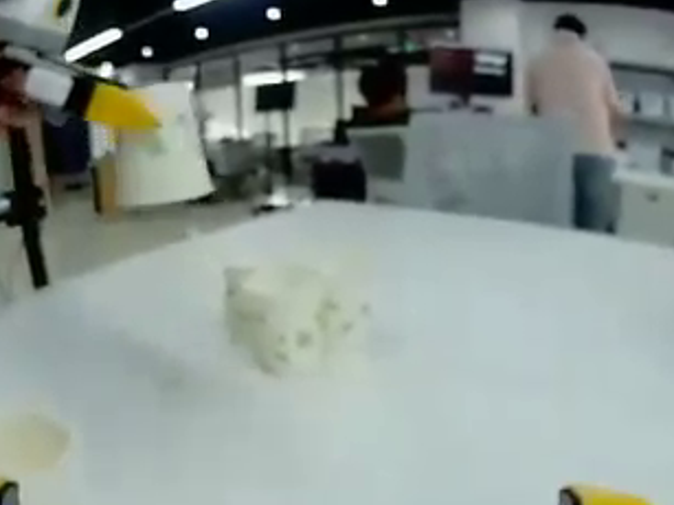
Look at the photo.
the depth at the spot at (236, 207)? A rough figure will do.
5433 mm
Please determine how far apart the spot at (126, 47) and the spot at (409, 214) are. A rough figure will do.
6116 mm
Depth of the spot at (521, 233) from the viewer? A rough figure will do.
940 mm
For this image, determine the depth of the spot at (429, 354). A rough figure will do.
446 mm
